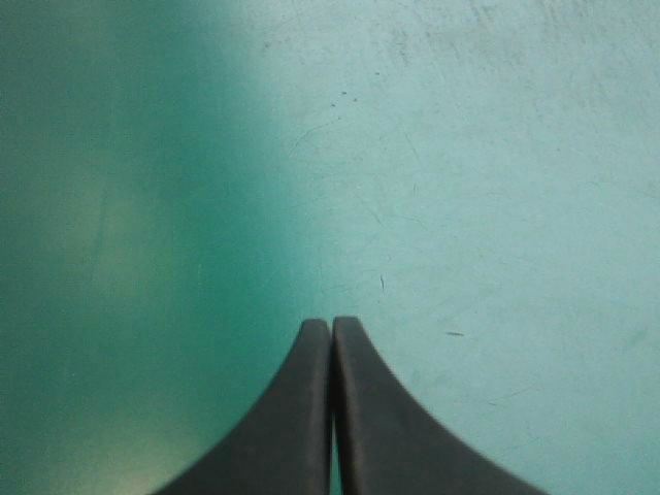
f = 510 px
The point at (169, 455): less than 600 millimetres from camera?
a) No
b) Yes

b) Yes

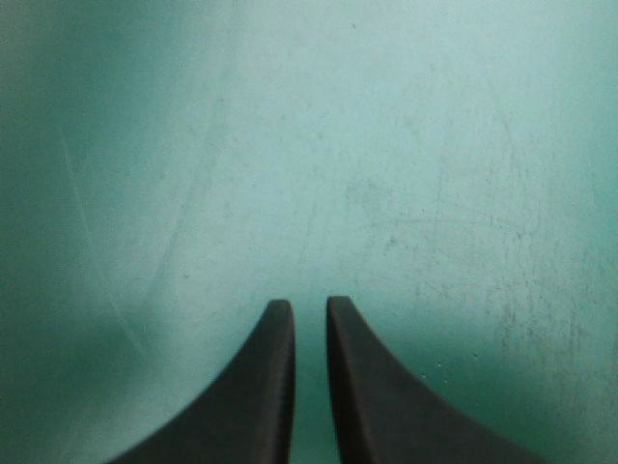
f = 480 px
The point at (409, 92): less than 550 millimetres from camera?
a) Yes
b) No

a) Yes

